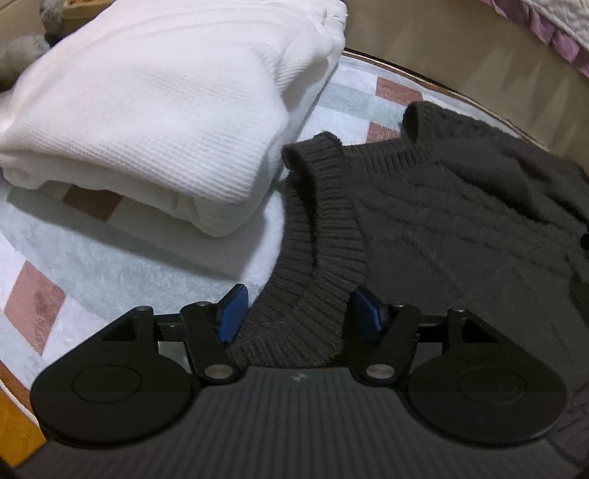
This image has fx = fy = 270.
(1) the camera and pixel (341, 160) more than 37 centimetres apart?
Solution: no
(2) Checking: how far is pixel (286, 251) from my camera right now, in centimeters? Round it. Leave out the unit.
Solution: 16
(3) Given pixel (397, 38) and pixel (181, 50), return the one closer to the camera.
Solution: pixel (181, 50)
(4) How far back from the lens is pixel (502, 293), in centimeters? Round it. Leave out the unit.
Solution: 17
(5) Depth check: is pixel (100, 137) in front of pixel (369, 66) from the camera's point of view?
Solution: yes
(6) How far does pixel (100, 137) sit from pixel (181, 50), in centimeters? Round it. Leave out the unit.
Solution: 6
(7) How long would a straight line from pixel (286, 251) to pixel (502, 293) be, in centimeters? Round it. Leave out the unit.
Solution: 17
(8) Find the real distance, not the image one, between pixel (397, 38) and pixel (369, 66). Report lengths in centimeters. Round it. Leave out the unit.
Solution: 8
